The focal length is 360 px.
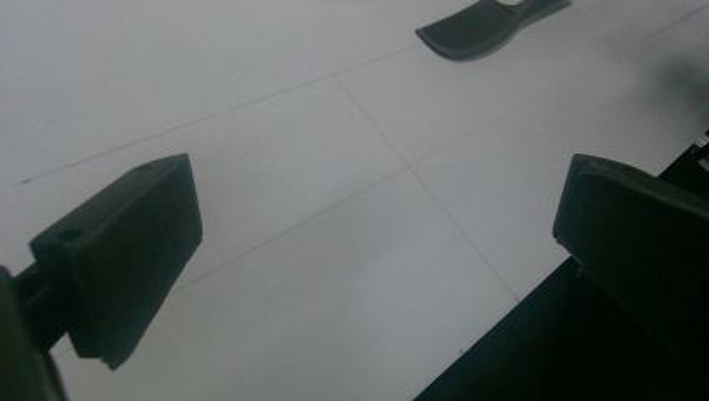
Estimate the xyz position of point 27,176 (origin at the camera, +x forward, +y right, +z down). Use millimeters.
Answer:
(187, -170, -12)

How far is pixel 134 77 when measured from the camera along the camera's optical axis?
0.233 m

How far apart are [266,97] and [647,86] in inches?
14.31

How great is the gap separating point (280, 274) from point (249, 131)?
97 millimetres

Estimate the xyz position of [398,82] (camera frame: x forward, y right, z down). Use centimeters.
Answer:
(28.1, 3.6, -9.1)

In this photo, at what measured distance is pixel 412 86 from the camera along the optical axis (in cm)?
28.3

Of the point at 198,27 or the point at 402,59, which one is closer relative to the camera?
the point at 198,27

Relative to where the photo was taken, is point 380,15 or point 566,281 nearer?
point 566,281

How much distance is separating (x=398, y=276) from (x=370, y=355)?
0.045m

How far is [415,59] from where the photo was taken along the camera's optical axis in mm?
299

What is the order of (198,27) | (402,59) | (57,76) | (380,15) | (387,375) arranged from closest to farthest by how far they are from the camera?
1. (387,375)
2. (57,76)
3. (198,27)
4. (402,59)
5. (380,15)

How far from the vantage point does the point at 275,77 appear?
0.258m

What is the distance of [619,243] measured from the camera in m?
0.073

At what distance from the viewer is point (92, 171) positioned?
196 millimetres

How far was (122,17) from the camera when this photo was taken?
257 mm

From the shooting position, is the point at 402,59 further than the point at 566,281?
Yes

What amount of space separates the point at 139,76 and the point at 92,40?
0.044m

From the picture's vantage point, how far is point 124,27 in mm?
252

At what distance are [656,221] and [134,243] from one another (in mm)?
94

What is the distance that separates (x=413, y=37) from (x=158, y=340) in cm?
28.9

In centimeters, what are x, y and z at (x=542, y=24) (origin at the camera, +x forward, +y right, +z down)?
(36.4, 19.2, -17.8)

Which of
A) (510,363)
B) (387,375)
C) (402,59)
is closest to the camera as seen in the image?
(387,375)

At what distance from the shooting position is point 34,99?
0.210 m
